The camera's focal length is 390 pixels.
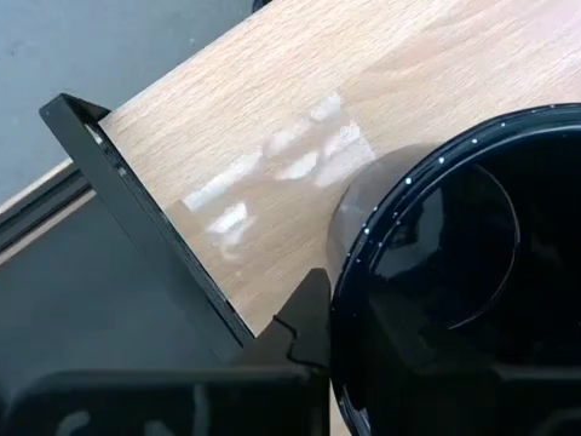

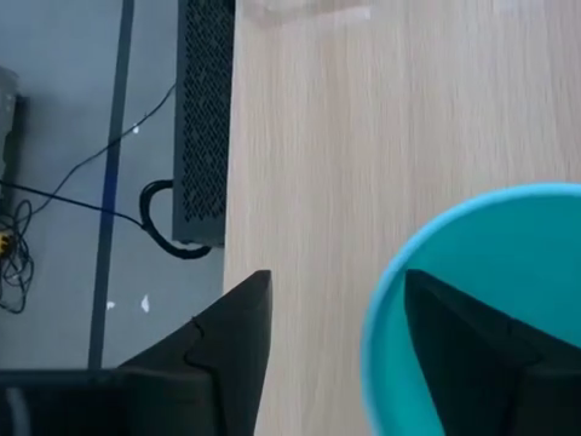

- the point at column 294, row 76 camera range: 223 mm
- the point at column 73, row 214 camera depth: 1686 mm
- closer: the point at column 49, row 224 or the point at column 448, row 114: the point at column 448, row 114
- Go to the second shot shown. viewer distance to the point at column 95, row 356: 1513 mm
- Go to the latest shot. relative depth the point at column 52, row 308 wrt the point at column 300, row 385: 1456 mm
